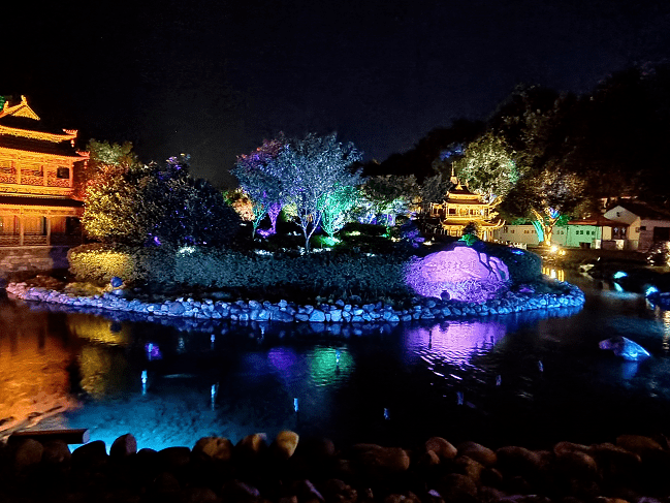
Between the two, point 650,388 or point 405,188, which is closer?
point 650,388

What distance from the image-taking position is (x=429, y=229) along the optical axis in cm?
3131

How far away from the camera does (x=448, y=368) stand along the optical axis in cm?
1292

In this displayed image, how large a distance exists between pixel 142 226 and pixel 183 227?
1.89 metres

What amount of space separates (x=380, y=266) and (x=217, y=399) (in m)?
10.7

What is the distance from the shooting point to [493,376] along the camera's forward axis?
40.7 ft

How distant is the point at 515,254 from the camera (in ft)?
75.0

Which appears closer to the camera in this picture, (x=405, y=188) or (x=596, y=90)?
(x=405, y=188)

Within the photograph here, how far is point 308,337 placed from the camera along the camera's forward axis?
15.7 metres

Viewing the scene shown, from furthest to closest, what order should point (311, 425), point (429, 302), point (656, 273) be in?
point (656, 273) > point (429, 302) > point (311, 425)

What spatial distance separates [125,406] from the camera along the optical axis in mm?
9877

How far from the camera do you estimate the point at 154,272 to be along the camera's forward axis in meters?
20.5

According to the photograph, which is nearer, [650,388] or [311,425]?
[311,425]

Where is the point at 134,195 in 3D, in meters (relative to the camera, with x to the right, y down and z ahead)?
(-8.80, -2.46, 20.75)

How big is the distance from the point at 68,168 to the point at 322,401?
2174 cm

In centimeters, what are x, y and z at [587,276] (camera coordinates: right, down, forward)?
(1549, 144, 3084)

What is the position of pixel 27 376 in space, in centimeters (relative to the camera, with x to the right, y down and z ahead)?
(-707, 285, 1105)

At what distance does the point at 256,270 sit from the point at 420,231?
13771mm

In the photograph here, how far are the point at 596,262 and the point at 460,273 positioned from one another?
1699 centimetres

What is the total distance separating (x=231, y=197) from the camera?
2932cm

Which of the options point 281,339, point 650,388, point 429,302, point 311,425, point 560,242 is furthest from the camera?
point 560,242

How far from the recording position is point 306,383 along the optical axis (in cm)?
1155

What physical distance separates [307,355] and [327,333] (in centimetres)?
255
